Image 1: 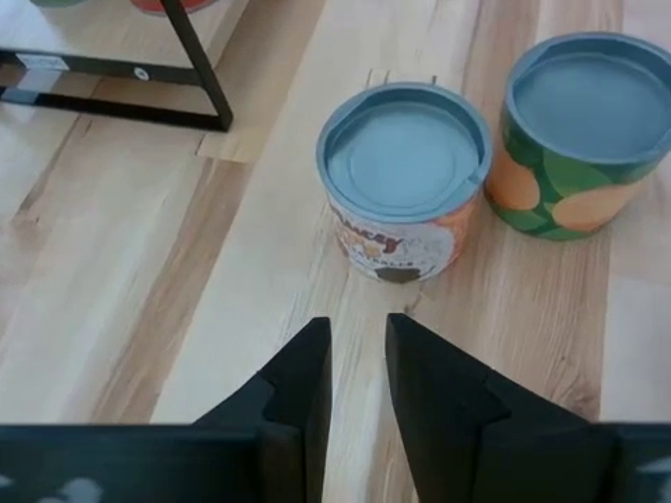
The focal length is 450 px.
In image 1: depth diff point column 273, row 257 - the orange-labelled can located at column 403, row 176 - 4.7cm
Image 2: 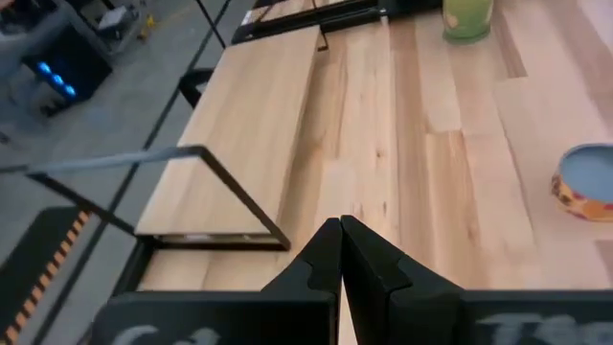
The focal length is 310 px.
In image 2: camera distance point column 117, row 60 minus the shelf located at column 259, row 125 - 276.7cm
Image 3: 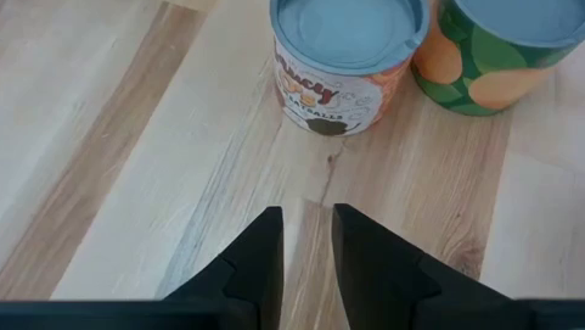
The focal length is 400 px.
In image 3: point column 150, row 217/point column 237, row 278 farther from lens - point column 150, row 217
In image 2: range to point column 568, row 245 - 27.3cm
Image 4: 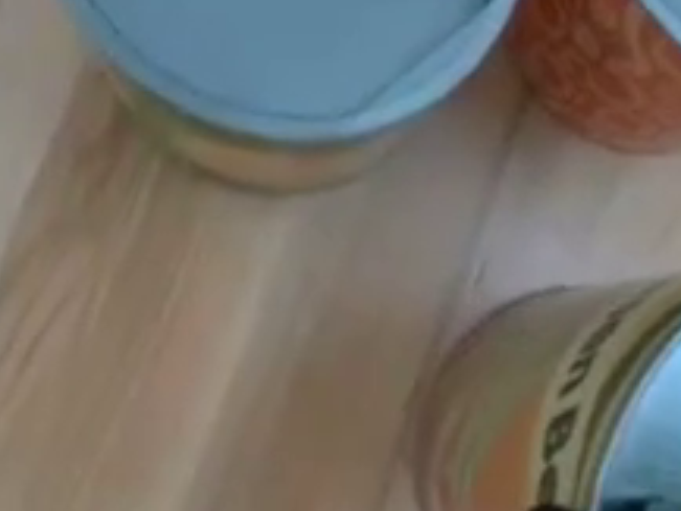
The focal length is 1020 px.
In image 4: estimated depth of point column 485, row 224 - 19.5cm
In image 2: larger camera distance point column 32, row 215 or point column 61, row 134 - point column 61, row 134
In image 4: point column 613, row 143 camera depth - 19.4cm
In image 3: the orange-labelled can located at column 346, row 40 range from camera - 16.3cm
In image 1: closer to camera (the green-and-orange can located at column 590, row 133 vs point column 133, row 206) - the green-and-orange can located at column 590, row 133
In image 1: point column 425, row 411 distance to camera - 7.8cm
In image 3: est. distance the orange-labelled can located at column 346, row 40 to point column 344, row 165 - 6.2cm
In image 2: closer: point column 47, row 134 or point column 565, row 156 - point column 565, row 156
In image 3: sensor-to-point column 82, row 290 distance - 17.5cm
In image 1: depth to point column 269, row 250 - 22.3cm
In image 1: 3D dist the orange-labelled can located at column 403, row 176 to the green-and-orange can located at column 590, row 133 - 7.1cm
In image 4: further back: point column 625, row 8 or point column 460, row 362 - point column 460, row 362
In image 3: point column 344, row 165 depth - 19.7cm
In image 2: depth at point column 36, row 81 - 299.9cm
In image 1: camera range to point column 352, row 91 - 26.2cm
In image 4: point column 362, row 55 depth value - 14.1cm
